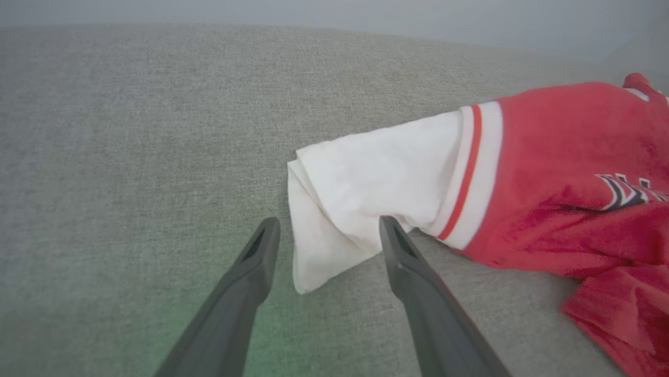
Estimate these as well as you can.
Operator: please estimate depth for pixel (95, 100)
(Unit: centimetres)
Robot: ~17.4 cm
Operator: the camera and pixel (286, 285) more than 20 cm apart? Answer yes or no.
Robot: No
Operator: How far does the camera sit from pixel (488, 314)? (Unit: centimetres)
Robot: ~14.2 cm
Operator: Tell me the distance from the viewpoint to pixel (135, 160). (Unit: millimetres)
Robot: ~155 mm
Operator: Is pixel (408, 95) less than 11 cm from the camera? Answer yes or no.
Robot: No
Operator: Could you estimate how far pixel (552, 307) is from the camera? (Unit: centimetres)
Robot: ~15.0 cm
